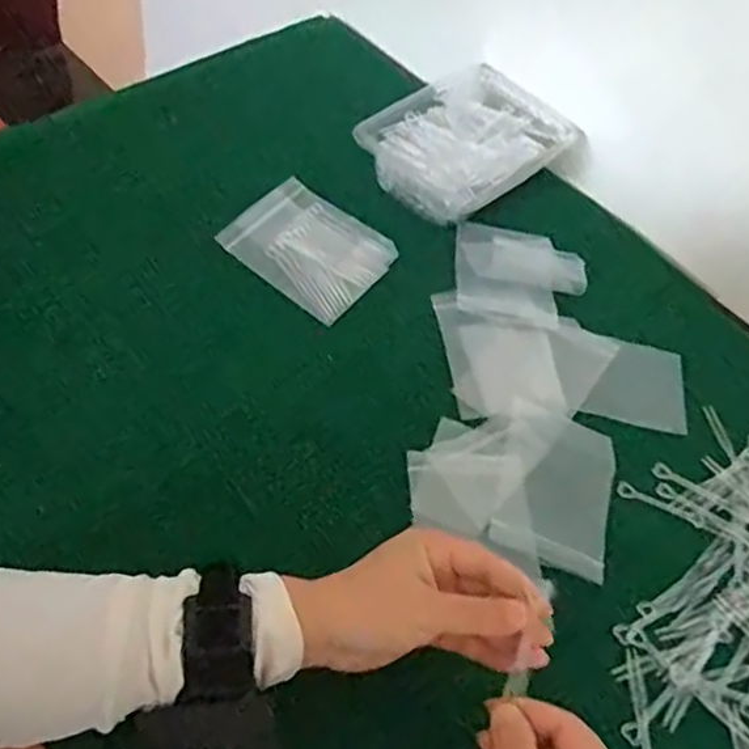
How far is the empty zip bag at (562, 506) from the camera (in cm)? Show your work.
Opposite edges: (567, 418), (567, 572)
Physical size ≈ 10.6 cm
Size in the image = 572 − 418 = 154 px
Focal length ≈ 770 px
Depth = focal length × physical size / size in the image = 770 × 10.6 / 154 = 53.0 cm
